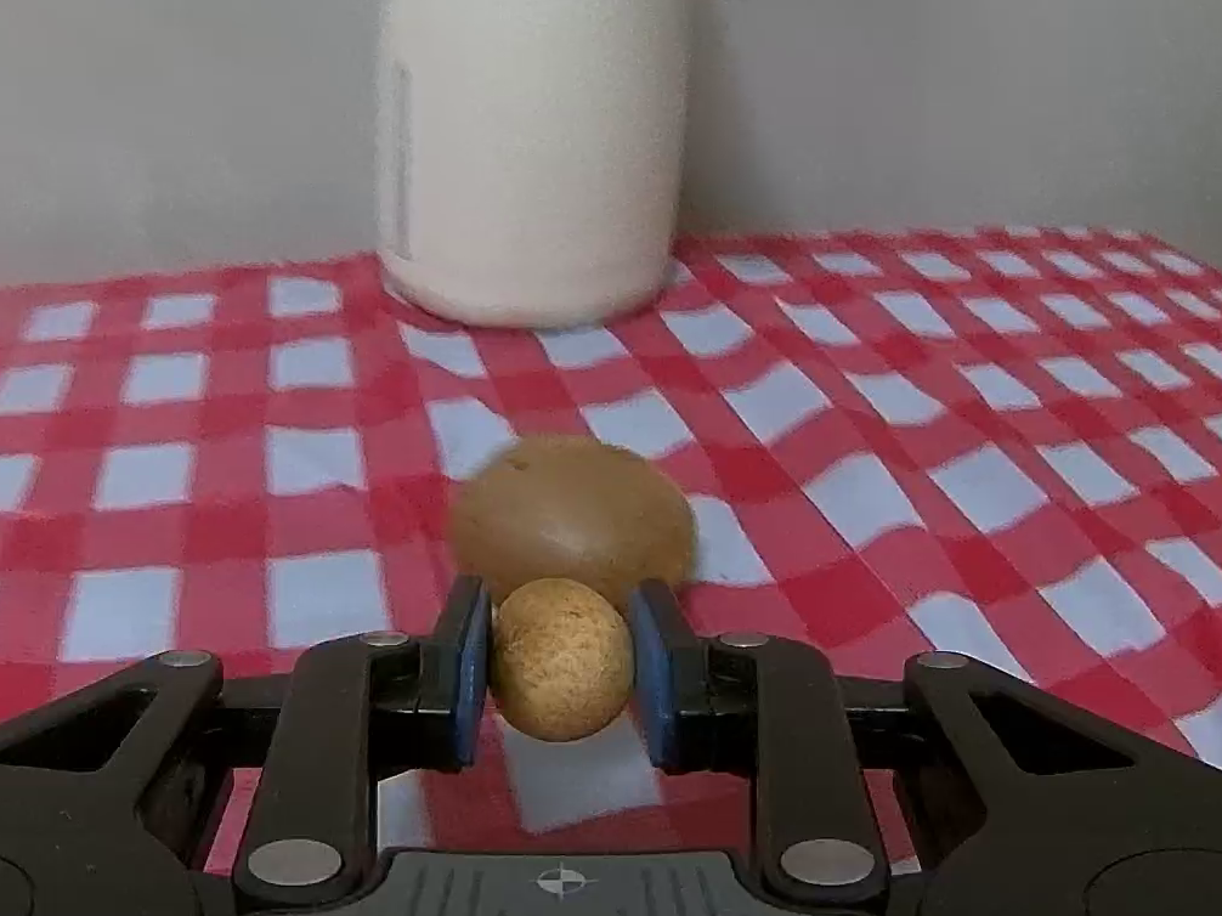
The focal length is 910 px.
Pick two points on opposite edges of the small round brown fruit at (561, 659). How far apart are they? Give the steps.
Physical size ≈ 2.4 cm
Edge pixels: (561, 578), (561, 741)
Size in pixels = 741 - 578 = 163 px
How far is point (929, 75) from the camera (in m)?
0.495
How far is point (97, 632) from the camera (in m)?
0.201
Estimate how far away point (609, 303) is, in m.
0.358
